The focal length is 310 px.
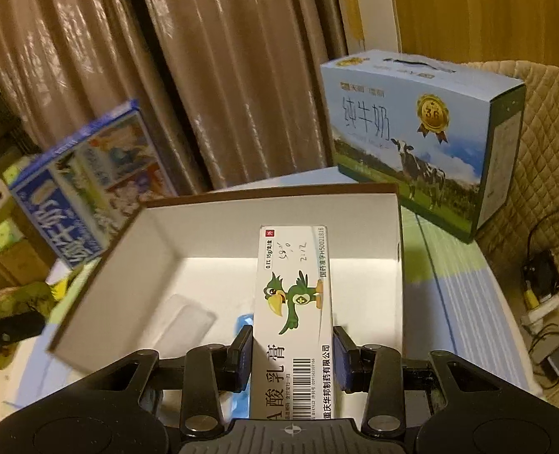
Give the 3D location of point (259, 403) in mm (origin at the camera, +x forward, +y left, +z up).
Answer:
(113, 9, -72)

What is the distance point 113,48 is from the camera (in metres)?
1.11

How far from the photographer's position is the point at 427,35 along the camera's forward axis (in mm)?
402

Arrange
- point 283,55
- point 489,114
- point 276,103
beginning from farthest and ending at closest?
point 276,103
point 283,55
point 489,114

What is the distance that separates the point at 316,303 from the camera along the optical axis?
137 mm

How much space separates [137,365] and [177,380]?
0.01 meters

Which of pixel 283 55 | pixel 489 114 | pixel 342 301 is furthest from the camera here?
pixel 283 55

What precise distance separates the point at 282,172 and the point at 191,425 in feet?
5.22

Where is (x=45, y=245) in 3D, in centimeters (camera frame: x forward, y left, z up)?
(100.5, 94.9, -4.6)

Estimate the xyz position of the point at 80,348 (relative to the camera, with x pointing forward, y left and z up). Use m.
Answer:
(0.288, 0.234, -0.133)

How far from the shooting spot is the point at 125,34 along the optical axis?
1070mm

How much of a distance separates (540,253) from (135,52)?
1.62 metres

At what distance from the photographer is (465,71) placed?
310 millimetres

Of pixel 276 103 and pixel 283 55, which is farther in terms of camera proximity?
pixel 276 103

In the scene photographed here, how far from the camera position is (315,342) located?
126mm

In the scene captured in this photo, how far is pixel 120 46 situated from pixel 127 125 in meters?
1.06

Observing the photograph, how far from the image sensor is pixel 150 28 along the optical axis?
3.683 feet

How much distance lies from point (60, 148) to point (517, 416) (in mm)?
604

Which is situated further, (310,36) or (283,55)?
(283,55)

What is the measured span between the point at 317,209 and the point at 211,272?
0.621 ft

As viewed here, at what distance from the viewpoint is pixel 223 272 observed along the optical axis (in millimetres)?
437

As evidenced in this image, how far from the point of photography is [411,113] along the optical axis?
340 mm

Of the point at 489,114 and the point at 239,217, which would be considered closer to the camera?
the point at 489,114
